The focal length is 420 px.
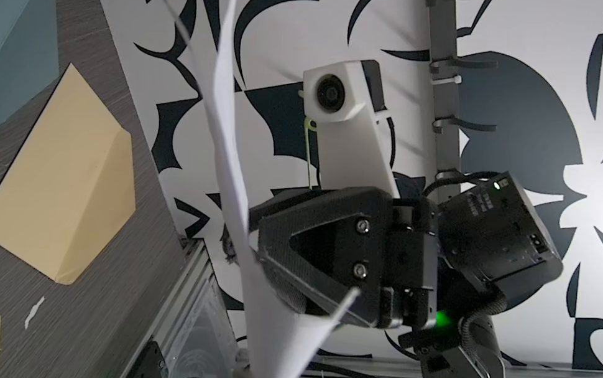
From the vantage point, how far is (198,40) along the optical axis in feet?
1.999

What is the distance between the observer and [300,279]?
0.183 metres

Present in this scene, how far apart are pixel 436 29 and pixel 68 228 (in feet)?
1.637

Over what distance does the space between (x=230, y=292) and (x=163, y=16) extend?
509mm

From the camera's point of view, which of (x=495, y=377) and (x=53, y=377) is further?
(x=53, y=377)

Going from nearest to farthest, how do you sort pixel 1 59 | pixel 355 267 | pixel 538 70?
1. pixel 355 267
2. pixel 1 59
3. pixel 538 70

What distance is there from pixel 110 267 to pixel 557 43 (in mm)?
626

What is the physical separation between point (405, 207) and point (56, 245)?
1.308 ft

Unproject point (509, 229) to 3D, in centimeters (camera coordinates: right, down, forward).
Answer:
(12.3, 2.2, 26.8)

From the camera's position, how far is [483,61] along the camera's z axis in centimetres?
55.2

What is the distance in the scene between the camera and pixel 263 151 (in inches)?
26.47

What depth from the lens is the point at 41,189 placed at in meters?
0.431

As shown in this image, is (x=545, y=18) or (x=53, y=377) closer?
(x=53, y=377)

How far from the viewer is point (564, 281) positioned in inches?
27.14

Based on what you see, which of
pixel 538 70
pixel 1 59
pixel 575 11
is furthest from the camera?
pixel 538 70

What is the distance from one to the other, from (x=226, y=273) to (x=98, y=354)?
33.6 cm

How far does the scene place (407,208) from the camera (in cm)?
23.1

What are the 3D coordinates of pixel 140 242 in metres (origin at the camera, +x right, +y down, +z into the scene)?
(-0.242, 0.074, 0.605)

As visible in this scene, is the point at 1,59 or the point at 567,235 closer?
the point at 1,59

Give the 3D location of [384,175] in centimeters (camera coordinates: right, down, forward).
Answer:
(4.6, -0.8, 24.3)

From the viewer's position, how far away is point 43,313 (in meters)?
0.427

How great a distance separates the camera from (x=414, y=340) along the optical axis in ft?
1.035

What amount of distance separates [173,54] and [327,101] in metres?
0.457
